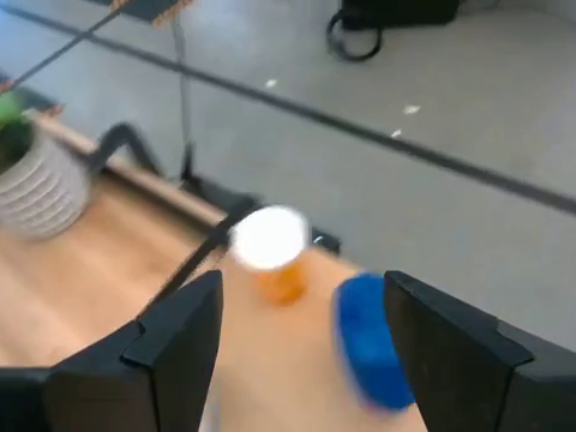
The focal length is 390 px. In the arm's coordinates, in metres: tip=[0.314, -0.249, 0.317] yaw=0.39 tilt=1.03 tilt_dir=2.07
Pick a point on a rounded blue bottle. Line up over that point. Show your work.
Rounded blue bottle: at (370, 336)
Spot straight below the gripper: (335, 414)
Gap right in the image ≈ 0.022 m
Gap up in the image ≈ 0.018 m
Image right, in the arm's axes = (cos(yaw), sin(yaw)) = (cos(0.39), sin(0.39)) = (0.925, 0.380)
Image up, in the arm's axes = (-sin(yaw), cos(yaw)) = (-0.380, 0.925)
Move = gap right × image right + gap up × image up = 0.022 × (0.925, 0.380) + 0.018 × (-0.380, 0.925) = (0.014, 0.025) m
New position = tip + move = (0.314, -0.249) + (0.014, 0.025) = (0.328, -0.224) m
Distance to move = √(0.014² + 0.025²) = 0.029 m
Lined up to begin with (within 0.02 m)? 0.029 ≥ 0.02, so no
